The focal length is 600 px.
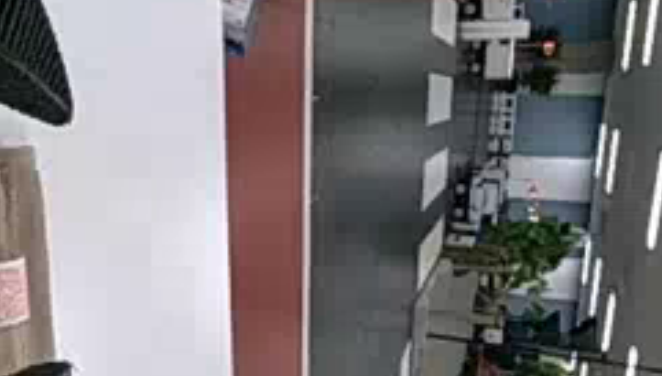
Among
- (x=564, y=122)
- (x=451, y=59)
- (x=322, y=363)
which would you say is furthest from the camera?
(x=564, y=122)

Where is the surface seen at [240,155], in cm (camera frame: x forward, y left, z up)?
(238.4, 36.6, 12.9)

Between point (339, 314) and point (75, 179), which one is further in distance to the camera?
point (339, 314)

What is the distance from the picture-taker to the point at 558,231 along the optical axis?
9271 mm

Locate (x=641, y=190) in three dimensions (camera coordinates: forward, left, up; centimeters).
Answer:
(916.7, -460.9, -5.8)

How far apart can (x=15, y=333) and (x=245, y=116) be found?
2195mm

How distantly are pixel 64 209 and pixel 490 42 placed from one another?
33.420ft

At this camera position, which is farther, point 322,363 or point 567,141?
point 567,141

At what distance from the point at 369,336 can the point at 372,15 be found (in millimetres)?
2386

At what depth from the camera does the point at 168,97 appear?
0.372 metres

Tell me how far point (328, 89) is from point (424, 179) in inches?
138.62

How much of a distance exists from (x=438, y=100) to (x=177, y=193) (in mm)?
6910

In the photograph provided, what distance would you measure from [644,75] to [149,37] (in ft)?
36.122

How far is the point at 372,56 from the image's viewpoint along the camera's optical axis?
4189 millimetres

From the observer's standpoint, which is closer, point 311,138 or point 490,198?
point 311,138

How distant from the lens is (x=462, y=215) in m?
9.503

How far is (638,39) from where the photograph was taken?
420.36 inches

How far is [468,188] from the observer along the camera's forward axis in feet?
32.051

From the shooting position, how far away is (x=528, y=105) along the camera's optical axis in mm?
15208

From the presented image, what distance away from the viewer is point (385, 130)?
4.707 m

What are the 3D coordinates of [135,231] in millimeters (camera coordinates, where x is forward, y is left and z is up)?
(347, 116, -26)

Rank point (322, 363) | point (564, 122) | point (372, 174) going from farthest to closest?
point (564, 122), point (372, 174), point (322, 363)

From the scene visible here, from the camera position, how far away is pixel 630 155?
34.041 ft
